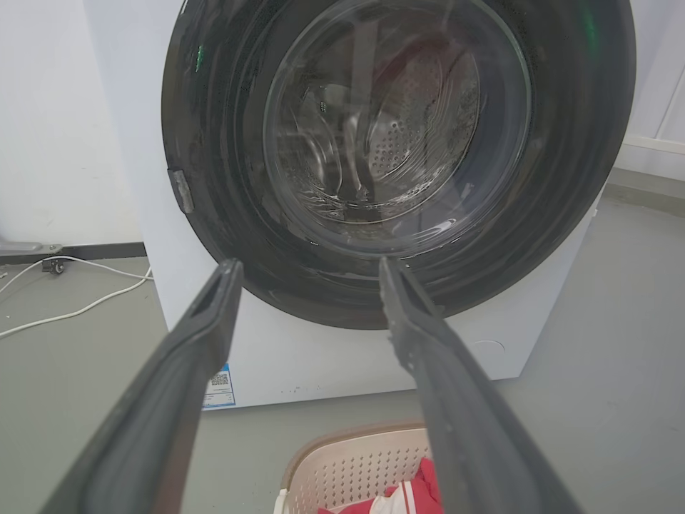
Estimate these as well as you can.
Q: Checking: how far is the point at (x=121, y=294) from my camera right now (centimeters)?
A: 90.9 cm
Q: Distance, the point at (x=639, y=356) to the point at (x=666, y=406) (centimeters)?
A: 12.8 cm
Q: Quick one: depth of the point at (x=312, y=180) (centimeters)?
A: 45.3 cm
